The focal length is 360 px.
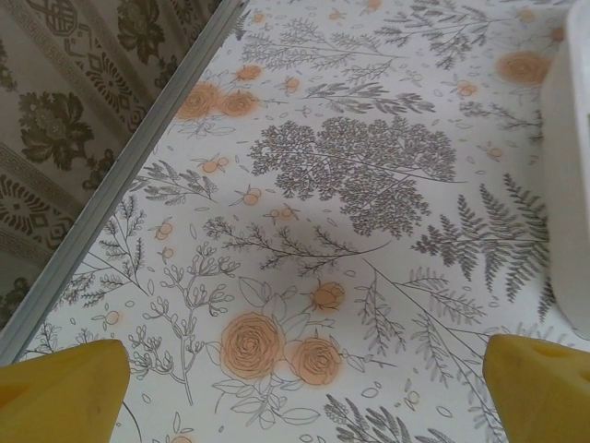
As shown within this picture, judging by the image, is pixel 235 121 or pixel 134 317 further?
pixel 235 121

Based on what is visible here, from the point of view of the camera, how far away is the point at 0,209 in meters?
0.274

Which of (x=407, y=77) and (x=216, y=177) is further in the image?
(x=407, y=77)

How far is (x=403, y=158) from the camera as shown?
0.269 metres

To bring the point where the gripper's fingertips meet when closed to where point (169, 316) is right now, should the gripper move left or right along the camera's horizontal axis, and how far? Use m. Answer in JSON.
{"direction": "left", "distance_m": 0.087}

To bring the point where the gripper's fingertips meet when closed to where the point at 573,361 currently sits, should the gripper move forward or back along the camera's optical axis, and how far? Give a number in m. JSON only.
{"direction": "back", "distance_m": 0.020}

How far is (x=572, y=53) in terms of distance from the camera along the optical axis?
209 mm

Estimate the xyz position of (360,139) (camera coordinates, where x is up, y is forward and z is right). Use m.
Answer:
(0.064, 0.282, 0.049)

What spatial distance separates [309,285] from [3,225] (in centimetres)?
24.5

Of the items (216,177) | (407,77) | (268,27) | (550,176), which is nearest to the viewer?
(550,176)

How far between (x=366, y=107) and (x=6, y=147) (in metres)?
0.280

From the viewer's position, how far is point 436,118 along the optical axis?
11.10 inches

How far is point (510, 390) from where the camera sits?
0.083 meters

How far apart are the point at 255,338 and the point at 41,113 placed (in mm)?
249

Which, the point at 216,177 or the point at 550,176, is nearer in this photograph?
the point at 550,176

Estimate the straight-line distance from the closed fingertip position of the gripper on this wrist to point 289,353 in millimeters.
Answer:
130

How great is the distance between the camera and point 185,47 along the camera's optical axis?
0.430 m

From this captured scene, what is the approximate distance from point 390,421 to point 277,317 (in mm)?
86

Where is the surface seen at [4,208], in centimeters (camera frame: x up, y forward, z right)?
(1.1, 27.6, -22.8)

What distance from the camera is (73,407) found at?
0.074m

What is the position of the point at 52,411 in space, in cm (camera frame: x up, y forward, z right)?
(-3.6, 6.8, -4.7)

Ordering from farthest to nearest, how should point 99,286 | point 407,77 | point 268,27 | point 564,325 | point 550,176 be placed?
point 268,27, point 407,77, point 99,286, point 550,176, point 564,325

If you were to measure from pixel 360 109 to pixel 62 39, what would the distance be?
0.818 feet

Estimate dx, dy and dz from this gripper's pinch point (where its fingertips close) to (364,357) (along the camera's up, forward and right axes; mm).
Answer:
(-45, 115, 37)

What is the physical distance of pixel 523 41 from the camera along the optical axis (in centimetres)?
30.9

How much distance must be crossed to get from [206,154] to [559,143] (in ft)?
0.808

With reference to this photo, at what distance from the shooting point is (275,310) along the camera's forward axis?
0.748ft
